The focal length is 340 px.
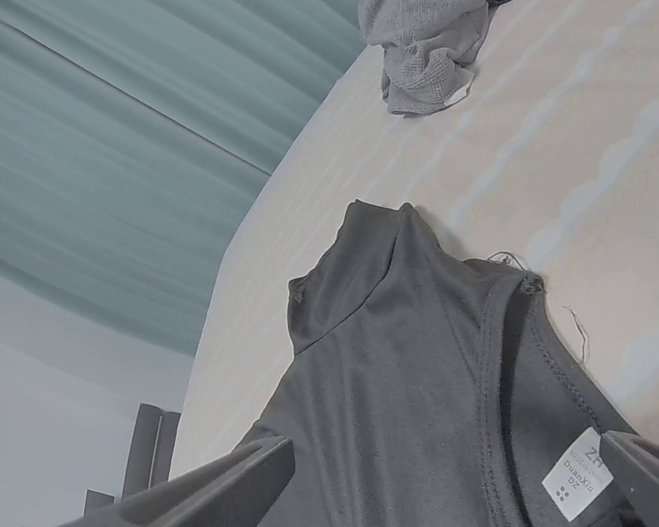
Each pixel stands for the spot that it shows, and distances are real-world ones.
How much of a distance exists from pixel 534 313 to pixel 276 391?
272mm

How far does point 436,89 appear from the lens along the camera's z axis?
11.21 inches

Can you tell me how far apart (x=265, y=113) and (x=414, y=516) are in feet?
5.344

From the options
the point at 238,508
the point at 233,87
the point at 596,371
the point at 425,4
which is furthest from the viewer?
the point at 233,87

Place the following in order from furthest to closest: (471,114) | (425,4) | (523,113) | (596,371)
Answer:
(425,4) → (471,114) → (523,113) → (596,371)

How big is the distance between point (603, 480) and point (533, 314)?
76 millimetres

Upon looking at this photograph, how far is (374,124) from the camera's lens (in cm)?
47.2

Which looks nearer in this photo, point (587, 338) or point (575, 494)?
point (575, 494)

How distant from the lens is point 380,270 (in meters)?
0.259

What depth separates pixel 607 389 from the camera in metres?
0.092

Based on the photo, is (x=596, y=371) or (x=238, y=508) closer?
(x=238, y=508)

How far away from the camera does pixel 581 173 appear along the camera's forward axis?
0.138m

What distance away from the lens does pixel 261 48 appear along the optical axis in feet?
4.392

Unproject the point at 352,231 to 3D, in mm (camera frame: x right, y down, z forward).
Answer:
(21, -30, 314)

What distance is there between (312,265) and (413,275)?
225 millimetres

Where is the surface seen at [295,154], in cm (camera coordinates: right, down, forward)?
(-11.6, -33.8, 106.4)

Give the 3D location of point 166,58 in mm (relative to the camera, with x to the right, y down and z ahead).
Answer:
(-756, -866, 1353)

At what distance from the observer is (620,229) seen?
4.29 inches

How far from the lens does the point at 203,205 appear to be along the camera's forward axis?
5.958 ft

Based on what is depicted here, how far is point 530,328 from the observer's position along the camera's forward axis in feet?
0.421

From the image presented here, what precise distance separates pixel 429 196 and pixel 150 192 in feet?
6.080

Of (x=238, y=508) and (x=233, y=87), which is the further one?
(x=233, y=87)

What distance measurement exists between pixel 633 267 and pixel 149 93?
1828mm
